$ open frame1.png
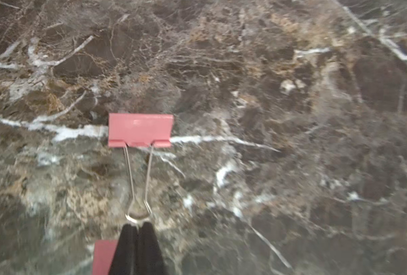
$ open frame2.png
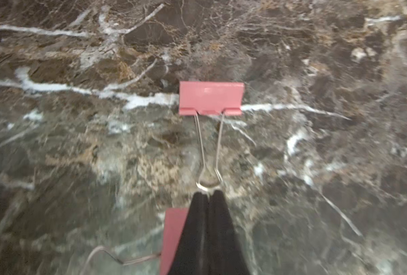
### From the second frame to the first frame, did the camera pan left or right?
right

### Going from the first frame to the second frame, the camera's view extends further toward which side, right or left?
left

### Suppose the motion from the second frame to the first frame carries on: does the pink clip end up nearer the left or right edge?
left

